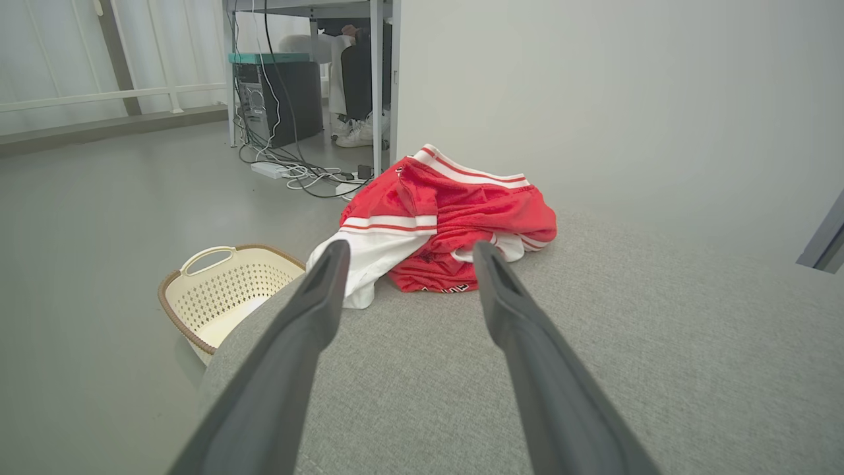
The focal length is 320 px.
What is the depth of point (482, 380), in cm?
22.9
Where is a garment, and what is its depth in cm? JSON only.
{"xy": [435, 206], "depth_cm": 27.9}
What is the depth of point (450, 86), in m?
0.87
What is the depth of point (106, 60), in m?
1.93
